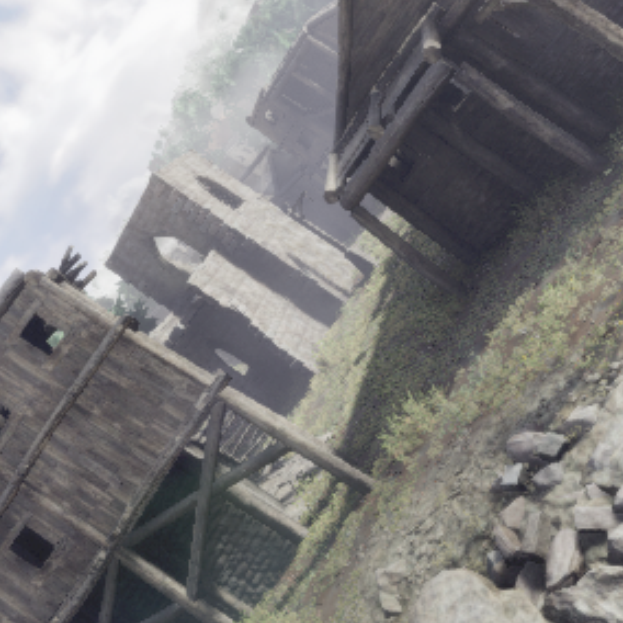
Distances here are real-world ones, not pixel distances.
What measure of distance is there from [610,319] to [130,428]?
10591 mm

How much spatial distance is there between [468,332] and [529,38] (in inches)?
291

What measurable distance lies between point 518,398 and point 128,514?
9.06 metres

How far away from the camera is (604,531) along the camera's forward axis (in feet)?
33.1

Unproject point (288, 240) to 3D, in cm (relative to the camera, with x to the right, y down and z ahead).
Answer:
(-146, -367, 3701)

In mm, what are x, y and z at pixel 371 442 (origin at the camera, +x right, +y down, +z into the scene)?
(1490, 3606, 19794)

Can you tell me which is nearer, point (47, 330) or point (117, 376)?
point (117, 376)

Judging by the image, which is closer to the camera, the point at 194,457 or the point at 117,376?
the point at 117,376

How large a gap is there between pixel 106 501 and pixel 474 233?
1296 cm

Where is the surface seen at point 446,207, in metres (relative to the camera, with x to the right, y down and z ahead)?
(3.71, -3.01, 21.58)

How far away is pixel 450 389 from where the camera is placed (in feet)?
56.2

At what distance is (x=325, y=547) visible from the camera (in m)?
17.4

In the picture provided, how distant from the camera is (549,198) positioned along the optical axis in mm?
18707

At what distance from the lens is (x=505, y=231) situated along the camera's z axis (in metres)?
21.3

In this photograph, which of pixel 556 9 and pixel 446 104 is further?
pixel 446 104

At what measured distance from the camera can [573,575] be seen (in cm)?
989

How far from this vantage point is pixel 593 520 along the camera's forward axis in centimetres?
1011

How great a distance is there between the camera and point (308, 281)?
34958 mm

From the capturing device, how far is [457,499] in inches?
522

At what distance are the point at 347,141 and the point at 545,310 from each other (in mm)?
8983

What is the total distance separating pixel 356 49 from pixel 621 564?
14.8 metres

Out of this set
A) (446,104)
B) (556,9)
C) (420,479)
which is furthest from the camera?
(446,104)

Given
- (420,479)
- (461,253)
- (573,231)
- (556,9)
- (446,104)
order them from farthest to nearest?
(461,253) > (446,104) > (573,231) > (420,479) > (556,9)
